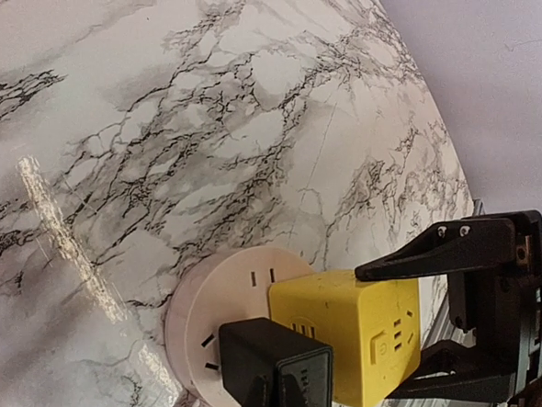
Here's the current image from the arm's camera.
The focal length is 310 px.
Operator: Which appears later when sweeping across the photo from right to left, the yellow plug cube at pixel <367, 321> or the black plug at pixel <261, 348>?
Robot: the black plug
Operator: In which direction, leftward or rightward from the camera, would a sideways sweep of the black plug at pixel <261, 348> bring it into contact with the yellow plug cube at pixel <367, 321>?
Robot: rightward
